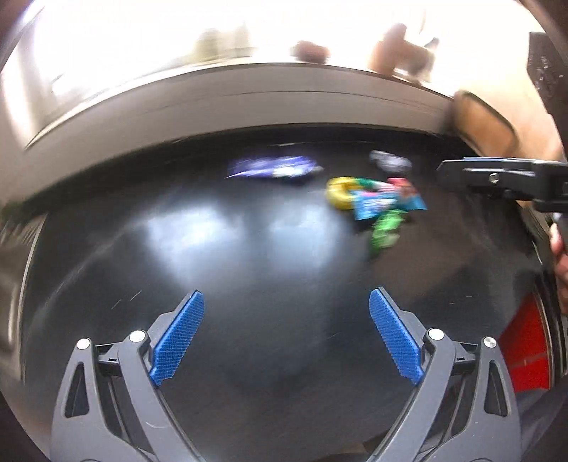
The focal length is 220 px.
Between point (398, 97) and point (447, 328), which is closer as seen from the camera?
point (447, 328)

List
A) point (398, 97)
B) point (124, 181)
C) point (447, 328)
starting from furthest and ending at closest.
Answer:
point (398, 97), point (124, 181), point (447, 328)

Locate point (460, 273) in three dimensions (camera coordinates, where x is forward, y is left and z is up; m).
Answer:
(0.268, -0.293, -0.071)

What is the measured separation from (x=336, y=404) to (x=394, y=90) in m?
0.580

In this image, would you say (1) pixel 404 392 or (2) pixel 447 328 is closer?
(1) pixel 404 392

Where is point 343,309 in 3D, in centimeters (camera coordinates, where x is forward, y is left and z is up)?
(23.7, -6.9, -9.3)

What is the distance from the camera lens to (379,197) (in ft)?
1.000

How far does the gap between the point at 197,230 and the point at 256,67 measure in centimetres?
29.1

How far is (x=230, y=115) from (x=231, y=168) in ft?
0.348

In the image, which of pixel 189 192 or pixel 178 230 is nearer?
pixel 178 230

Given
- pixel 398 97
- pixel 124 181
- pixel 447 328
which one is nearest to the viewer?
pixel 447 328

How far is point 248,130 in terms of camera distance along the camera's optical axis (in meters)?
0.389

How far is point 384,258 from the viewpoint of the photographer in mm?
281

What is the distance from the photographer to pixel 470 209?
1.199 feet

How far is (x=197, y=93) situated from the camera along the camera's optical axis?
30.6cm

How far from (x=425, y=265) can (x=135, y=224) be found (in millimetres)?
457

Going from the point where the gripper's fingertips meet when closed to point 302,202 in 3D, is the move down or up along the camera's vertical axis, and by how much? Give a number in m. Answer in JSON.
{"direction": "up", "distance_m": 0.078}

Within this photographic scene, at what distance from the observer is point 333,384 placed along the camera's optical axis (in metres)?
0.185

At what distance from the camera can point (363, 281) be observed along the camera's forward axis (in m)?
0.260

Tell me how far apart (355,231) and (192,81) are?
36.7 centimetres

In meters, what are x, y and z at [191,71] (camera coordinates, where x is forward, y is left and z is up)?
(0.271, 0.157, 0.270)

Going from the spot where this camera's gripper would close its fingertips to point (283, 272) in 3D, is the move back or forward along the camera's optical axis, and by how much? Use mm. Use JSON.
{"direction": "forward", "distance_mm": 132}

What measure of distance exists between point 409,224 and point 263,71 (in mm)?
365

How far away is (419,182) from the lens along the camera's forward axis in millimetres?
395

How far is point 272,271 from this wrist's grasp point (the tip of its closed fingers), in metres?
0.133

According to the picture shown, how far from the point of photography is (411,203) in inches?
12.61

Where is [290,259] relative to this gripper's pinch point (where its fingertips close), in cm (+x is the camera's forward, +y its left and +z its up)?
(14.3, -0.8, -0.2)
